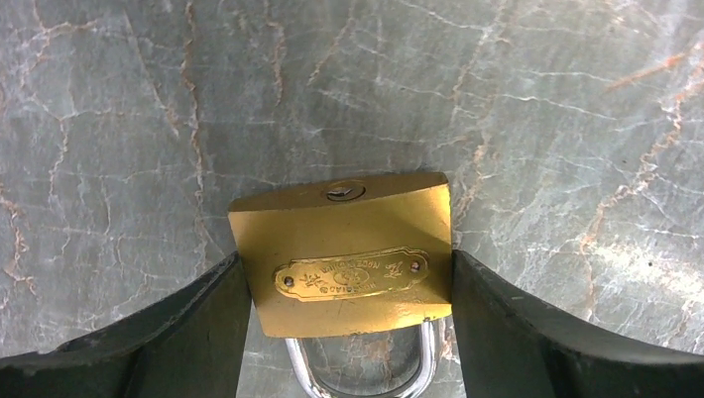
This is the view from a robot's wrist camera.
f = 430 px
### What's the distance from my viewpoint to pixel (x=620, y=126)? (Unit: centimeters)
12.9 cm

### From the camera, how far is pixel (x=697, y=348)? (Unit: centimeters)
16.7 cm

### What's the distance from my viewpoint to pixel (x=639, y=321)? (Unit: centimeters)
16.1 cm

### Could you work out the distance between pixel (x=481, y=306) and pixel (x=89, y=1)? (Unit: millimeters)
132 mm

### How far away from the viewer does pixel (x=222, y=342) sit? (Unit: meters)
0.109 m

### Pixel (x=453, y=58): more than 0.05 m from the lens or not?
Yes

